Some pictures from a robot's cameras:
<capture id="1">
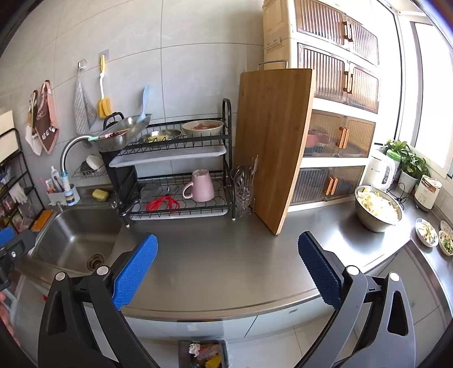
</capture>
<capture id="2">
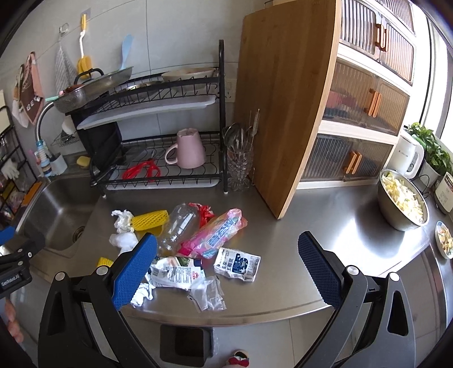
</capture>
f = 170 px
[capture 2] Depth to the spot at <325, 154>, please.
42.1 cm.
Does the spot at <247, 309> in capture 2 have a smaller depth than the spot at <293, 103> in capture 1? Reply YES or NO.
YES.
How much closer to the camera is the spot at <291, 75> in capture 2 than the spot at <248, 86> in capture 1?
28.4 cm.
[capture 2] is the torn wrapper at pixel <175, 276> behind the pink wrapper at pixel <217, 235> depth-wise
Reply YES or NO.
NO.
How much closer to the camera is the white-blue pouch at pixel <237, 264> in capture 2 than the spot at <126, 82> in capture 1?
20.4 cm.
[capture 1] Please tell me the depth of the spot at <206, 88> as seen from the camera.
59.4 cm.
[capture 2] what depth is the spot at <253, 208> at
45.0 cm.
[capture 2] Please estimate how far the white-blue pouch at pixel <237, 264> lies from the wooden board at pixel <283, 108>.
32.5 cm.
